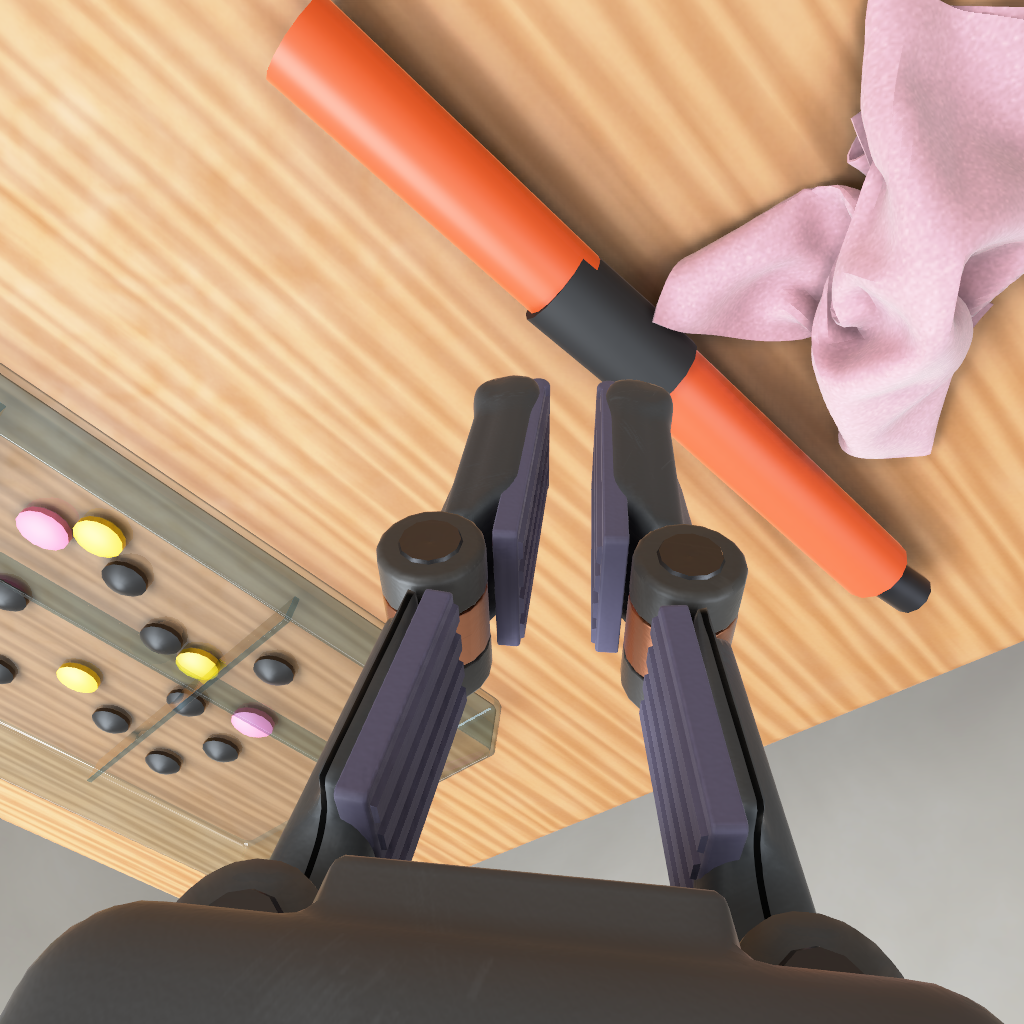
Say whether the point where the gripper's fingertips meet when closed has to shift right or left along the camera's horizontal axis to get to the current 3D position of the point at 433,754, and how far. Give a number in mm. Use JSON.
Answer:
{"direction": "left", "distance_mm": 20}

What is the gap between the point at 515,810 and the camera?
30.84 inches

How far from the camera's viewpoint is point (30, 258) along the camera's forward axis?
45.1 centimetres

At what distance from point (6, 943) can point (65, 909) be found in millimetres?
136

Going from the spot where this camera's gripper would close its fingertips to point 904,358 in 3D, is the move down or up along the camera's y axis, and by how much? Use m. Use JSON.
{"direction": "up", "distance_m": 0.065}

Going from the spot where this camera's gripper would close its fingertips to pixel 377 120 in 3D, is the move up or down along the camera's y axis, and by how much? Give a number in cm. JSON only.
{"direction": "up", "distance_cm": 16.7}

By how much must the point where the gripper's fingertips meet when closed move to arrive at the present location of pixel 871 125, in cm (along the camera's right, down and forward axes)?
(14.4, -16.0, 19.4)

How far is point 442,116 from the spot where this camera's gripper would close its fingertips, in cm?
27.9

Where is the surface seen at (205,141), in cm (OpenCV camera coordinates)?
(-15.8, -19.1, 39.7)

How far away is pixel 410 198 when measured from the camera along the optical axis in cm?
36.3

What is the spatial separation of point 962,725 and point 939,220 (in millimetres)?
920

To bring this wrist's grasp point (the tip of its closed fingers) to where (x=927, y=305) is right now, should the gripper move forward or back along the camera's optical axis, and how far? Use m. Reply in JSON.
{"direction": "forward", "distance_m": 0.196}

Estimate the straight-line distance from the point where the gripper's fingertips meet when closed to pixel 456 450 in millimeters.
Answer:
373

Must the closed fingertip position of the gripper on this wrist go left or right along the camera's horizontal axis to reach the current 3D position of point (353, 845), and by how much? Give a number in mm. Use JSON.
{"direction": "left", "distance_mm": 26}

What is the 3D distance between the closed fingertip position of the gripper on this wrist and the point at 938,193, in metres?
0.278

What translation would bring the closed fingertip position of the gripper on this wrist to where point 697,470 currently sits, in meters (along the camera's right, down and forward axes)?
(0.109, -0.021, 0.357)

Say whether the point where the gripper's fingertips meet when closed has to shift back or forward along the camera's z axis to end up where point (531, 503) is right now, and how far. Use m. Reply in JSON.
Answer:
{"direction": "back", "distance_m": 0.019}

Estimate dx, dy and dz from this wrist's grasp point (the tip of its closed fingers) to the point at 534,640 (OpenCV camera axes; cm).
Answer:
(0.8, 10.8, 47.9)

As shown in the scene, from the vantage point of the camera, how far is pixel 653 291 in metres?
0.421

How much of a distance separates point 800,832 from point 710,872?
118.4cm
